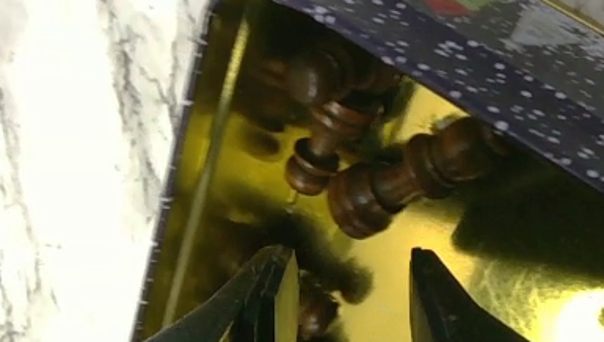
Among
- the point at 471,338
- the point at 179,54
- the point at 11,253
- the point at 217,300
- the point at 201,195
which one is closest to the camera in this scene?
the point at 471,338

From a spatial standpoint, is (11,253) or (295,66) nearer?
(295,66)

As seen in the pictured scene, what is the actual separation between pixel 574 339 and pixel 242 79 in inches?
3.60

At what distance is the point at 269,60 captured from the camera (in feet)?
0.413

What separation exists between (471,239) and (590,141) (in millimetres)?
74

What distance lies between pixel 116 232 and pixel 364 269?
0.110m

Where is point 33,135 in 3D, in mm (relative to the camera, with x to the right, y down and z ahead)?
(-98, -13, 263)

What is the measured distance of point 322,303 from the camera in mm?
180

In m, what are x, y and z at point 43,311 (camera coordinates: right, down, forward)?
(-0.112, 0.062, 0.311)

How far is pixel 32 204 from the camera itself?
28.3 cm

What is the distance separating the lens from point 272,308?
0.113 meters

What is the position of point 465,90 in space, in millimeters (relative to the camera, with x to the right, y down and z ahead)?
(21, -10, 86)

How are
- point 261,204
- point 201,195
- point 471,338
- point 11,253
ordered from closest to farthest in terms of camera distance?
point 471,338 → point 201,195 → point 261,204 → point 11,253

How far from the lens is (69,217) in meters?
0.267

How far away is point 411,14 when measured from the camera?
0.097 metres

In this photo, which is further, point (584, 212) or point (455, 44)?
point (584, 212)

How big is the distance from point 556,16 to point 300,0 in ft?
0.170

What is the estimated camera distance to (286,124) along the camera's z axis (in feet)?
0.488

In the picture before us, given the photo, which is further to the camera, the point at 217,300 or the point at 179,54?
the point at 179,54

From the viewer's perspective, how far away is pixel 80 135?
24.4 cm

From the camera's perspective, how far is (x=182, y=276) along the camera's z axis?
0.512ft

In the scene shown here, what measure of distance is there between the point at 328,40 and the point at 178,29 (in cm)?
7.4

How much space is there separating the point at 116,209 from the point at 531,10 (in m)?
0.171
